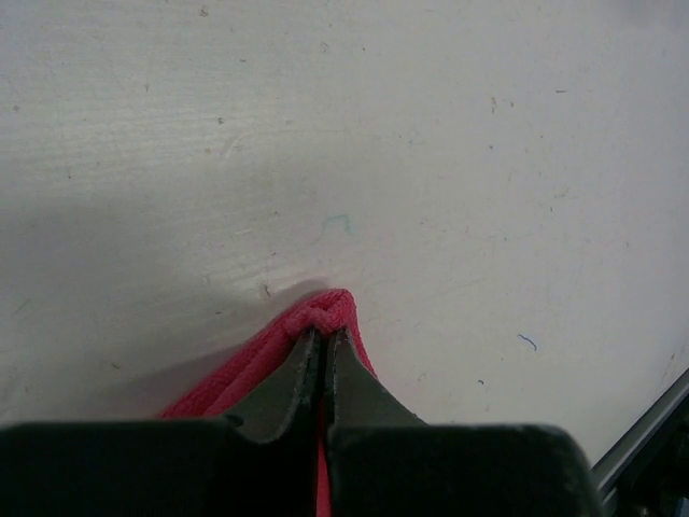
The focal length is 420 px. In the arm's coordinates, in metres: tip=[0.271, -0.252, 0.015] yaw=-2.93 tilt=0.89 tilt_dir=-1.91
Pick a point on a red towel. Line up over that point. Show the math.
Red towel: pixel (328, 311)
Where the gripper would land: (313, 324)
Offset right in the image ≈ 0.001 m
Offset up in the image ≈ 0.006 m
Image right, in the arm's axes = (cos(yaw), sin(yaw)) = (cos(-2.93), sin(-2.93)) = (-0.978, -0.210)
Image up, in the arm's axes = (-sin(yaw), cos(yaw)) = (0.210, -0.978)
Move = offset right * image right + offset up * image up = 0.001 * (-0.978, -0.210) + 0.006 * (0.210, -0.978) = (0.000, -0.006) m
Goal = tip + move = (0.271, -0.252) + (0.000, -0.006) = (0.271, -0.258) m
Distance to move = sqrt(0.000^2 + (-0.006)^2) = 0.006 m
Already lined up (within 0.02 m)? 0.006 < 0.02, so yes
